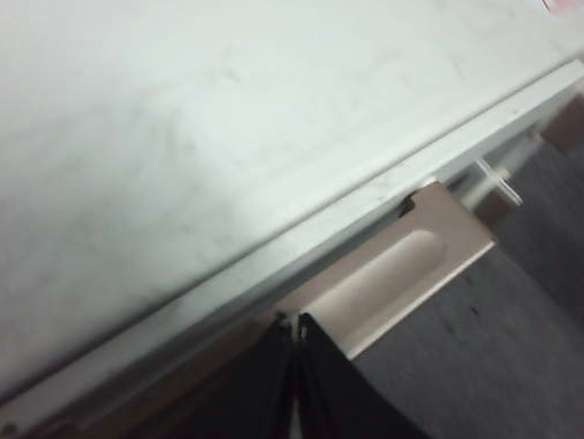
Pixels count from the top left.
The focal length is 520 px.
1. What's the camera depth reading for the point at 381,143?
0.142 m
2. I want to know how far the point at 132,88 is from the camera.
0.140 m
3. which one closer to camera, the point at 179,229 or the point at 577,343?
the point at 179,229
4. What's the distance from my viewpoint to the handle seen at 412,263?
0.138 m
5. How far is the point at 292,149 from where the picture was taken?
0.136 m
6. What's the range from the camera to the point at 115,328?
0.110 m
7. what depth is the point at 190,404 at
0.112 m
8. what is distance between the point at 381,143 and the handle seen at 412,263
0.033 m
